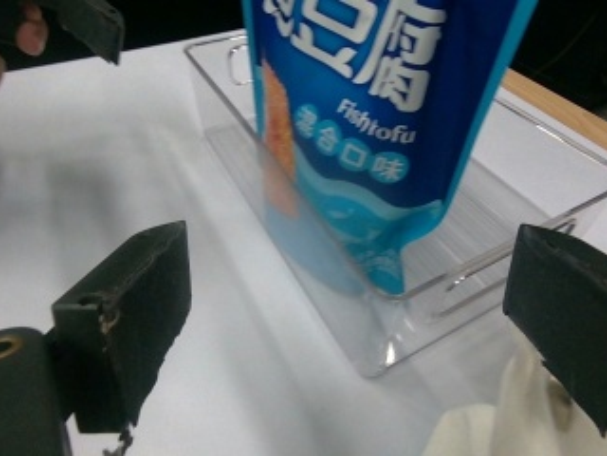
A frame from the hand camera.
Query: Which is the more distant of the surface at (90,130) and the surface at (74,75)?
Result: the surface at (74,75)
Query: please estimate depth for the surface at (202,411)
Result: ~8.1 inches
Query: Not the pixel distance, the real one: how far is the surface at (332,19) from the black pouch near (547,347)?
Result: no black pouch in view
